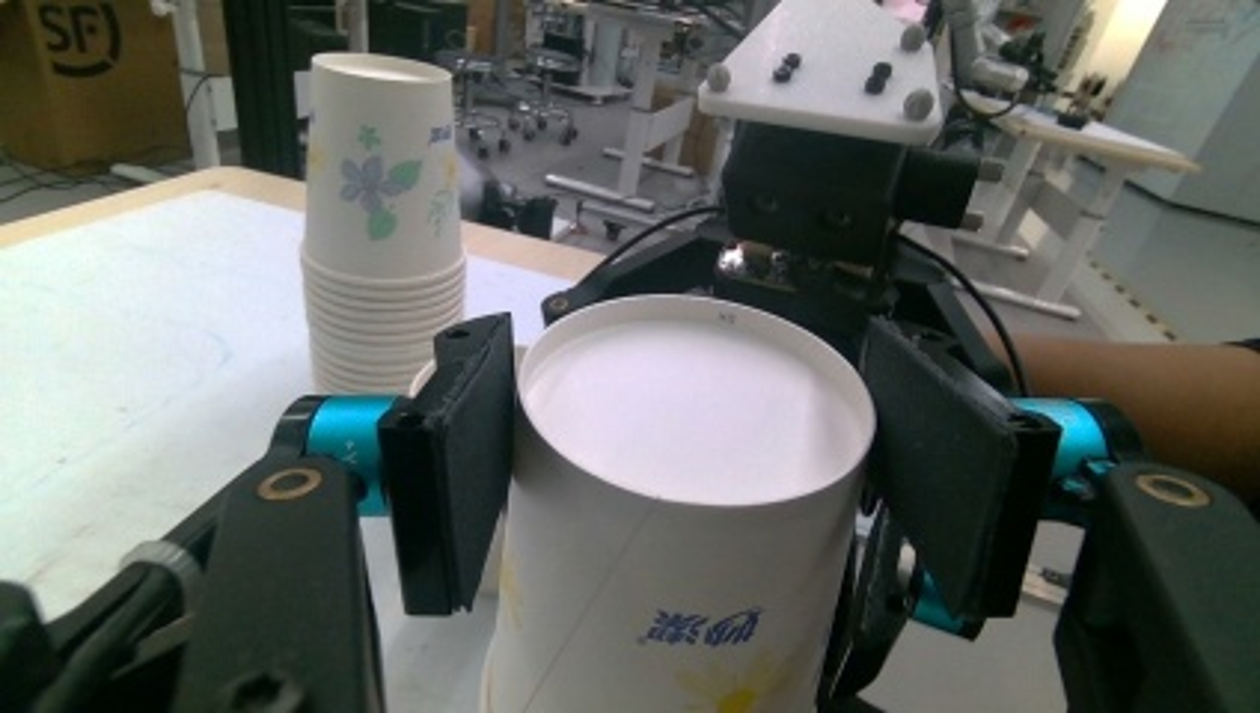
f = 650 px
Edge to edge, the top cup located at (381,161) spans 58 millimeters.
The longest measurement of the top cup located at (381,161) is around 93 millimeters.
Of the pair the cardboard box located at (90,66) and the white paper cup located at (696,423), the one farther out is the cardboard box.
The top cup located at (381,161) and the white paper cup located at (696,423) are 212 millimeters apart.
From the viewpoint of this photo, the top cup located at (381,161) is 249 millimeters away.
